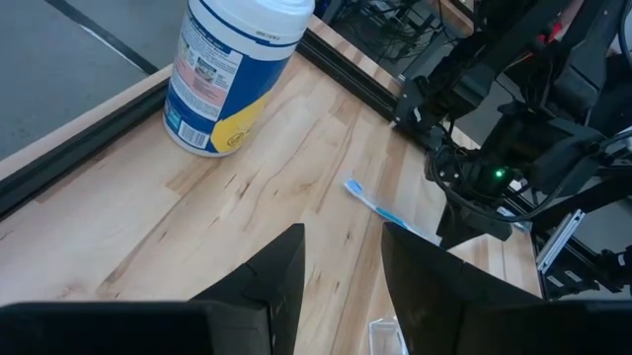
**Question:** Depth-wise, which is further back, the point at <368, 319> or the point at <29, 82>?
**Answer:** point at <29, 82>

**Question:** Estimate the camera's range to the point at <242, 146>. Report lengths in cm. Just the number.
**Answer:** 44.4

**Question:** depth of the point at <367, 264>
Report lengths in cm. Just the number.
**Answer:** 44.2

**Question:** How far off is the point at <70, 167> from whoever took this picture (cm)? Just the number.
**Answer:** 31.1

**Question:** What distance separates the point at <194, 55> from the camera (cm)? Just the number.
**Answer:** 30.0

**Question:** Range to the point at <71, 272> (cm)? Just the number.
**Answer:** 27.3

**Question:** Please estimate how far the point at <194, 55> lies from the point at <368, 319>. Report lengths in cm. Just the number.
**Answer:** 35.5

